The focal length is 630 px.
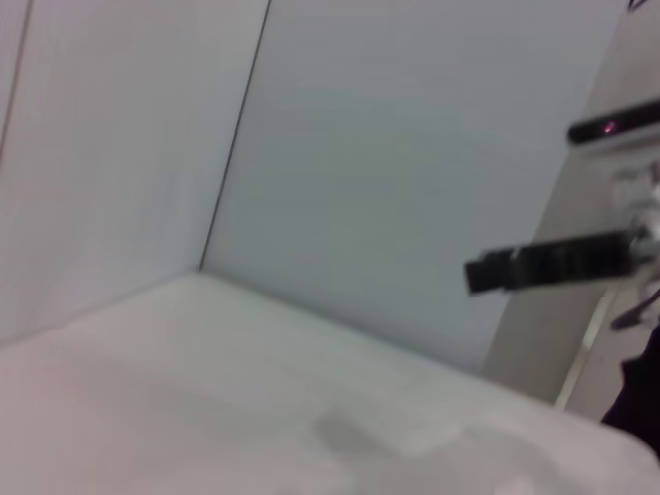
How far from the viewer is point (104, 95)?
508mm

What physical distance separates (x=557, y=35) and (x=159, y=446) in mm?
597

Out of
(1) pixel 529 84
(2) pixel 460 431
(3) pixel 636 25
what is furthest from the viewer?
(3) pixel 636 25

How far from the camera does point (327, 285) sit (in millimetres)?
794

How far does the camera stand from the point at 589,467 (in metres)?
0.638

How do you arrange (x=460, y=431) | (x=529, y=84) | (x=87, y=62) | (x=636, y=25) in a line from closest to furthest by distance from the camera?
(x=87, y=62), (x=460, y=431), (x=529, y=84), (x=636, y=25)

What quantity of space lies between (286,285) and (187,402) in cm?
30.2

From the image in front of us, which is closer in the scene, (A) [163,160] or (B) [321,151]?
(A) [163,160]

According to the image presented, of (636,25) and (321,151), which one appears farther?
(636,25)

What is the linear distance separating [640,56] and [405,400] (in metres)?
1.350

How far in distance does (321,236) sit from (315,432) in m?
0.304

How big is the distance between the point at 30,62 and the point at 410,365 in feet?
1.710

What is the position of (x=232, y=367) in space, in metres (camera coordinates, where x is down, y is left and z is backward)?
(0.112, 0.086, -0.597)

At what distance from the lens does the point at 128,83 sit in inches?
21.02

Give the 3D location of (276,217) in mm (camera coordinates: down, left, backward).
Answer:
(-41, 58, -785)

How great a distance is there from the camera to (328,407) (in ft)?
1.906

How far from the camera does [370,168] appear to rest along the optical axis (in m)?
0.761

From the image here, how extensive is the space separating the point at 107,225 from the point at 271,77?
11.51 inches

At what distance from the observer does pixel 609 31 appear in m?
0.706

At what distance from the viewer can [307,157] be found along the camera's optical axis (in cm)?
76.7

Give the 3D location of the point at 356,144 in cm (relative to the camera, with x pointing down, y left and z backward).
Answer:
(-12.7, -4.0, -75.8)

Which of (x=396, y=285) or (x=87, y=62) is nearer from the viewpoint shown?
(x=87, y=62)

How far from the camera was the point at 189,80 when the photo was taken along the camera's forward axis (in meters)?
0.629
